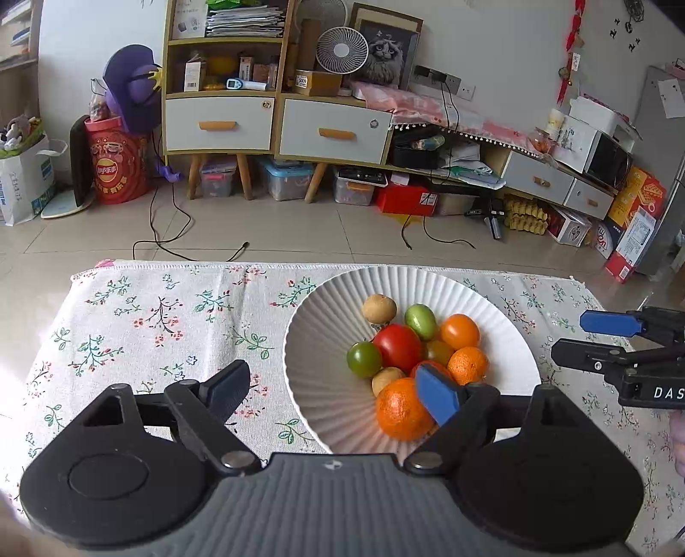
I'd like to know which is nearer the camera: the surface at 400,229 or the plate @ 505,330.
The plate @ 505,330, I think.
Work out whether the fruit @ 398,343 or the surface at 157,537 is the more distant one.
My answer is the fruit @ 398,343.
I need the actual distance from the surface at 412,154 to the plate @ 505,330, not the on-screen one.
My estimate is 36.6 inches.
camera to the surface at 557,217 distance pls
The surface at 557,217 sits about 52.6 inches away.
